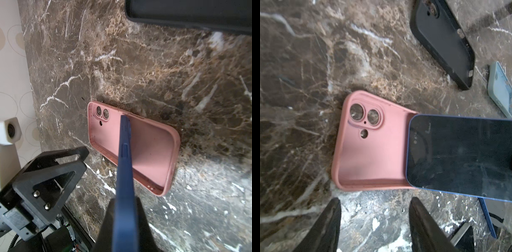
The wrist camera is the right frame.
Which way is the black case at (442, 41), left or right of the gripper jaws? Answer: right
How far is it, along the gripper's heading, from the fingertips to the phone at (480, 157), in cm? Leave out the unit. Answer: 4.5
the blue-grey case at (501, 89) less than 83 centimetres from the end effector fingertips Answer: Yes.
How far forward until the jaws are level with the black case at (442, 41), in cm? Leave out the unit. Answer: 16.8
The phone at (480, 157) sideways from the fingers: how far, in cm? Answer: right by 10.2
